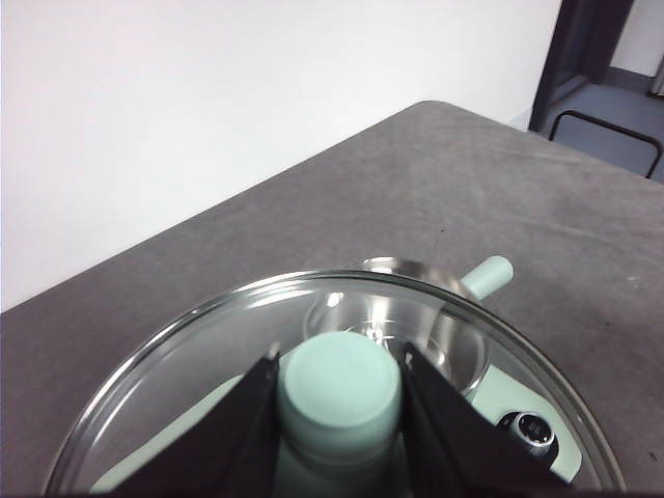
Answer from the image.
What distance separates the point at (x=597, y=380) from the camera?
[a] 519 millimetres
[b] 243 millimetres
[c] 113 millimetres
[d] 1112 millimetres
a

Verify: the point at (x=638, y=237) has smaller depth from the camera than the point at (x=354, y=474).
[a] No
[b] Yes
a

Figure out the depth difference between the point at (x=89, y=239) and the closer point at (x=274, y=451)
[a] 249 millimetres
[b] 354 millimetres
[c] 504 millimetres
c

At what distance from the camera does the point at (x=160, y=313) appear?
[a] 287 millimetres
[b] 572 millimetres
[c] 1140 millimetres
b

